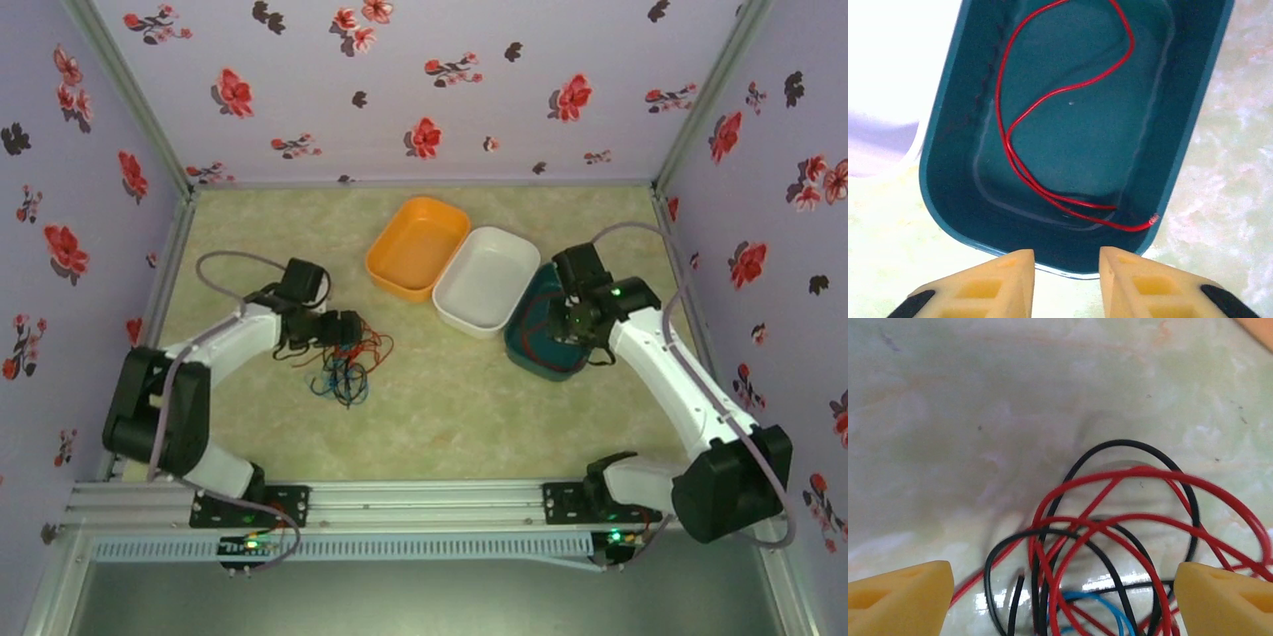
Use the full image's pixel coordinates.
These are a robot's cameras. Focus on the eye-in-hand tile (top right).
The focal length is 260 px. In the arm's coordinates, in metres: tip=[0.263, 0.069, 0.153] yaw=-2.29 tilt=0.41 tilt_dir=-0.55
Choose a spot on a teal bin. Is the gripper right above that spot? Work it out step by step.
Teal bin: pixel (1192, 100)
Going straight down, the gripper lands at: (1076, 195)
Offset right in the picture ≈ 0.076 m
Offset up in the picture ≈ 0.071 m
Picture right, in the arm's axes = (cos(yaw), sin(yaw)) = (cos(-2.29), sin(-2.29)) = (-0.659, -0.752)
Picture up, in the arm's axes = (-sin(yaw), cos(yaw)) = (0.752, -0.659)
Move = offset right · picture right + offset up · picture up = 0.076 · (-0.659, -0.752) + 0.071 · (0.752, -0.659) = (0.003, -0.104) m
Goal = tip + move = (0.263, 0.069) + (0.003, -0.104) = (0.266, -0.035) m
Distance to move = √(0.003² + (-0.104)²) = 0.104 m
Lined up (within 0.02 m)? 0.104 ≥ 0.02, so no
